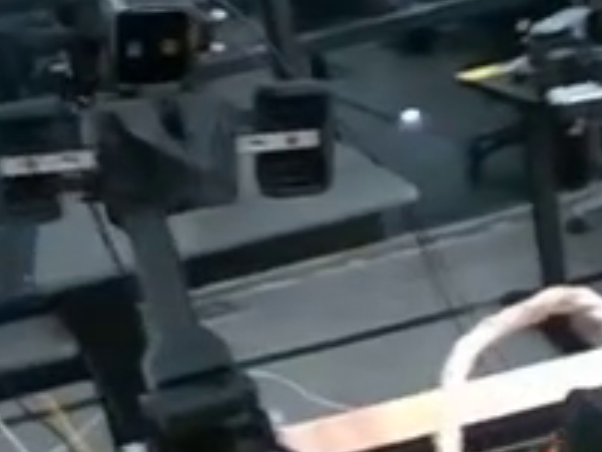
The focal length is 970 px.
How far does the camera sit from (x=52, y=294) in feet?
3.61

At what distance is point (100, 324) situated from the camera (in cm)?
108.3

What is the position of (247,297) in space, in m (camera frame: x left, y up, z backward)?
(0.208, -0.262, -3.529)

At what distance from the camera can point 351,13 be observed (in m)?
3.73

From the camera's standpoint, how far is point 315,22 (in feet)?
12.23

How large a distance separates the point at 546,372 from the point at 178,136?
0.53 m

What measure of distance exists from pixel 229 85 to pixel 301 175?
0.263 ft

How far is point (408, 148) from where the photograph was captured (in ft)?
12.53

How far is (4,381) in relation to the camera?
105.9 centimetres

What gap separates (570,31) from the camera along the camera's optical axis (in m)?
2.91

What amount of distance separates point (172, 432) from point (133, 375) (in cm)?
36.0

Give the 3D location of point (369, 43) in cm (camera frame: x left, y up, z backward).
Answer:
(-23.5, 67.5, -373.9)

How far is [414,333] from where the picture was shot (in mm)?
3029

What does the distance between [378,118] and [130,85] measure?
10.903 ft

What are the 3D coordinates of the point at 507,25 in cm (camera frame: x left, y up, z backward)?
(-73.7, 73.5, -378.4)

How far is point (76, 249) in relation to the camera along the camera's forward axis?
119.9cm
